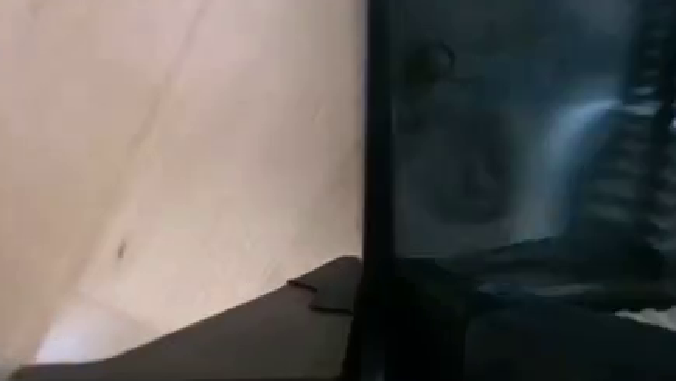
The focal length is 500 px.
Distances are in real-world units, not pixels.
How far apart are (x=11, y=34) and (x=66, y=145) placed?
0.104 feet

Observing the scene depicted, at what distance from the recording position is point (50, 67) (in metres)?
0.132

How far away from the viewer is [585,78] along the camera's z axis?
0.147m

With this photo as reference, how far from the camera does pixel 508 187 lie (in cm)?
15.4

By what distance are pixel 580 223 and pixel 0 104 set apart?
6.87 inches

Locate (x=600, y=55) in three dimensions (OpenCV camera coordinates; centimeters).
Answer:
(7.4, -3.8, 14.6)

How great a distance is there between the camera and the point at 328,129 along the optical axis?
142mm

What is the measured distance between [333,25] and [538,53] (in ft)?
0.192

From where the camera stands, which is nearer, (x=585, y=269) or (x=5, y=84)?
(x=5, y=84)

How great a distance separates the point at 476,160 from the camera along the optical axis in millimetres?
151

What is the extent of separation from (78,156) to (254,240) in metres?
0.056

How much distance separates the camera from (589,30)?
0.143 metres

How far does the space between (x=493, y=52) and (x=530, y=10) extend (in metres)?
0.014

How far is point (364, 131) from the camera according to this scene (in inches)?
5.64

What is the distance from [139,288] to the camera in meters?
0.156

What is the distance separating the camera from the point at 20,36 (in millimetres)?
129

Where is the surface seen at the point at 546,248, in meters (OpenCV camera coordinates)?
(0.065, 0.018, 0.160)

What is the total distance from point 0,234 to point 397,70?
0.128 metres

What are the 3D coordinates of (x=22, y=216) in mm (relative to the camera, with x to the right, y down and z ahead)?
(-95, 8, 146)
